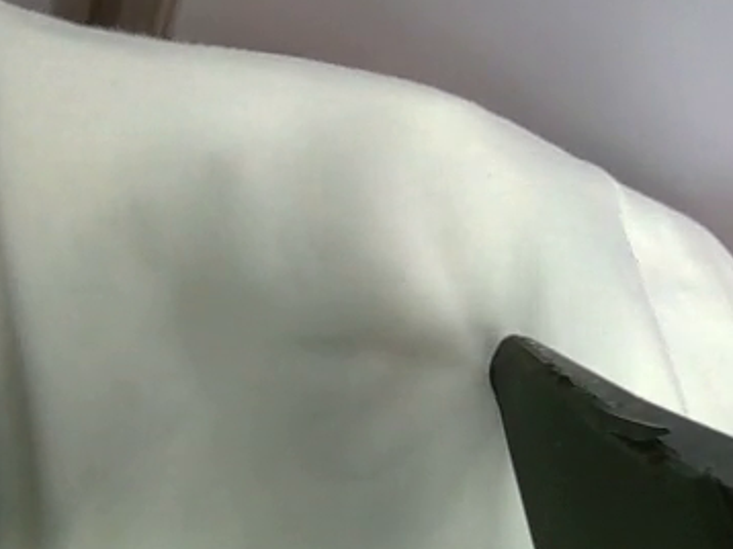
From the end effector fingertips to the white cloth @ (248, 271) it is 0.02 meters.
